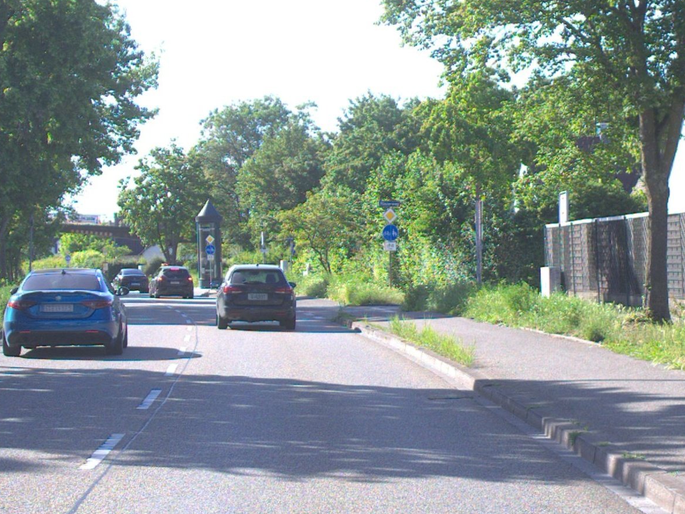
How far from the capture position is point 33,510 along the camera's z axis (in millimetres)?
12202

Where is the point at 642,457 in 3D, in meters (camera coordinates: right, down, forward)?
(2.16, 1.43, 14.40)

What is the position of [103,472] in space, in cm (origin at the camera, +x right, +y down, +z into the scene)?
(-172, 155, 1441)

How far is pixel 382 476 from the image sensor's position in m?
14.3

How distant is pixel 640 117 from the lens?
33.0 m

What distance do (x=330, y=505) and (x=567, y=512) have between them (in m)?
1.48

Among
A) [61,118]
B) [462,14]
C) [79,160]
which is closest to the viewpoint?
[462,14]

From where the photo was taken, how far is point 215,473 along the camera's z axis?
48.0 feet

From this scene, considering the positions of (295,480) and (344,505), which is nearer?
(344,505)

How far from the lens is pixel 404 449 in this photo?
16416 mm

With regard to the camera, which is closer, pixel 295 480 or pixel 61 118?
pixel 295 480

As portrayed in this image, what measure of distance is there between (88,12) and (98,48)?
3.77 feet

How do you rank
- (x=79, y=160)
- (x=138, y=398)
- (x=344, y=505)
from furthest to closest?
1. (x=79, y=160)
2. (x=138, y=398)
3. (x=344, y=505)

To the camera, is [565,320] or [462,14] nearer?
[462,14]

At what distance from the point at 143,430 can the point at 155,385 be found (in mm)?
6573

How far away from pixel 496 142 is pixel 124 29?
50.0 ft

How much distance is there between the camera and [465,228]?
72122 mm

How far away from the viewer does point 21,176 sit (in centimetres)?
5832

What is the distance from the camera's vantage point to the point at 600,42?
97.1 feet

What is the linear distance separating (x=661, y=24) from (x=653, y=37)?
1.04 ft

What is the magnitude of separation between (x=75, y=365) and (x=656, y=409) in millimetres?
12507

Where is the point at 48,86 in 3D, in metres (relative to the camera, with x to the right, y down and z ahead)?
(-8.50, -4.89, 57.87)

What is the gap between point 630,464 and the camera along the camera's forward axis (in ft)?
46.0
